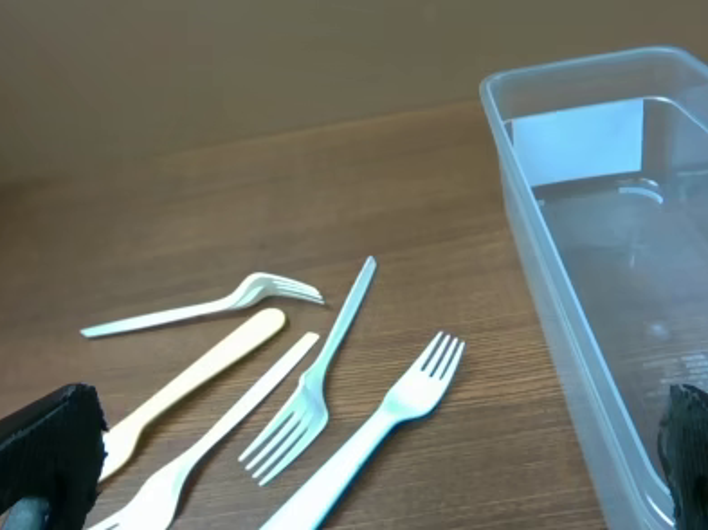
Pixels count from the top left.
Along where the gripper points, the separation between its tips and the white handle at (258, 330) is 22 cm.
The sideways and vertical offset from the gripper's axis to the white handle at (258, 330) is 8 cm to the left and 16 cm down.
